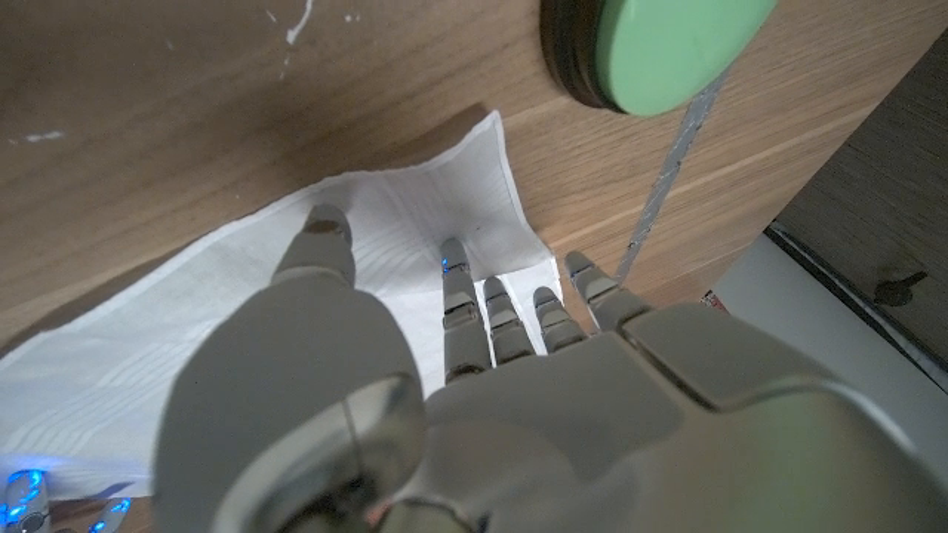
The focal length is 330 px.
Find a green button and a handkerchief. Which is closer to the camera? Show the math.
Green button: pixel (668, 43), depth: about 11.6 cm
Handkerchief: pixel (222, 279), depth: about 15.1 cm
Comparison: 11.6 < 15.1
Closer: green button
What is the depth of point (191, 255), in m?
0.141
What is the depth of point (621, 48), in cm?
11.3
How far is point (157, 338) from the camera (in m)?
0.160
